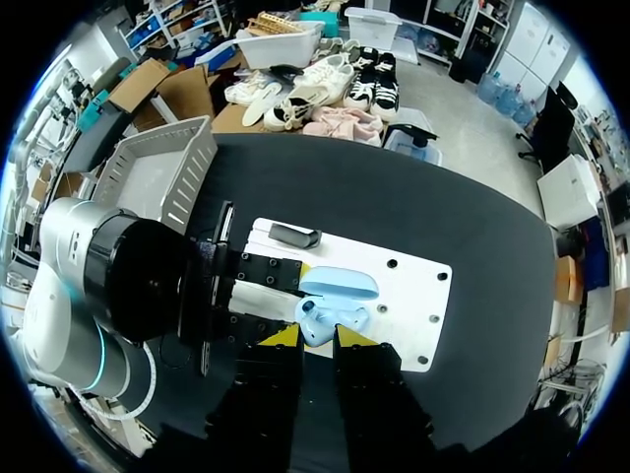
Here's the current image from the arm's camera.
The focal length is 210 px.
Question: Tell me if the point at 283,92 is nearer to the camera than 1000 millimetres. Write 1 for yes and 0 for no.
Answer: 1

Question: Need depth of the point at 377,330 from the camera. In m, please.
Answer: Around 0.246 metres.

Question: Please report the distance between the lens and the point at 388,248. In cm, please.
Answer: About 28.0 centimetres.

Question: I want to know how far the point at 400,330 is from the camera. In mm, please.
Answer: I'd estimate 245 millimetres.

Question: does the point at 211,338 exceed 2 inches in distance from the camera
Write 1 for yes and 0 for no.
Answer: 1

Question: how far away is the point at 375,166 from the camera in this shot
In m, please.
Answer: It's roughly 0.314 metres from the lens.

